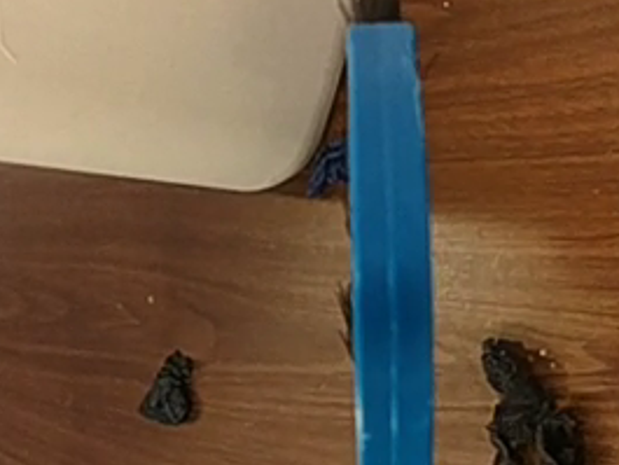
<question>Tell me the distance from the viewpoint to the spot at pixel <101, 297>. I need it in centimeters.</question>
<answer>Approximately 61.2 centimeters.</answer>
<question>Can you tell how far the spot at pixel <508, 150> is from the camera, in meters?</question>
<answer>Approximately 0.388 meters.</answer>
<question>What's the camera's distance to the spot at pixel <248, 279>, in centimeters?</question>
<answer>Approximately 50.3 centimeters.</answer>
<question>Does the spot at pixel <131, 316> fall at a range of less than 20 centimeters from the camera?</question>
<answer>No.</answer>
